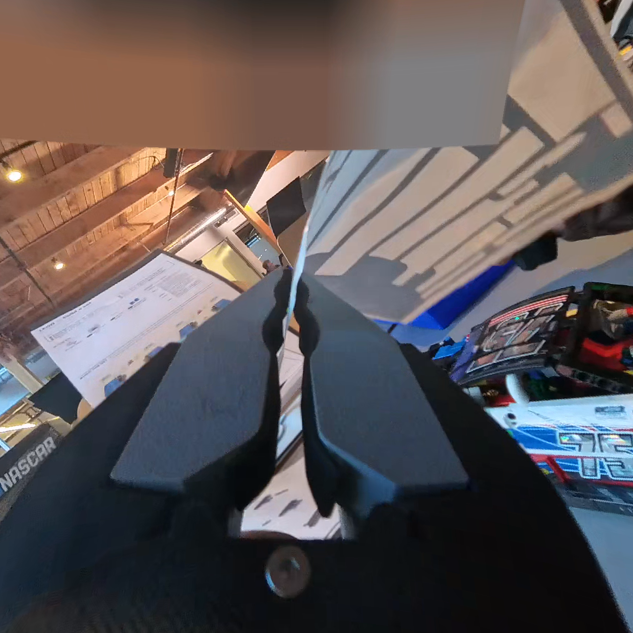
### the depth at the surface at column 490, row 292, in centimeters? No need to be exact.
50 cm.

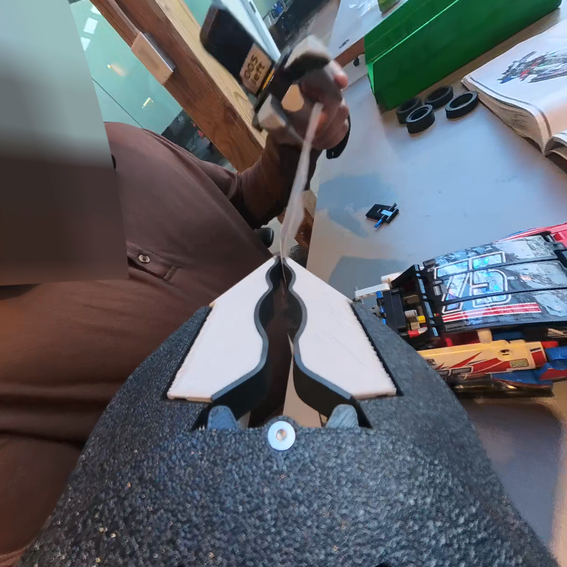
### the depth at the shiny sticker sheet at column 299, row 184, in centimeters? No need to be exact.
15 cm.

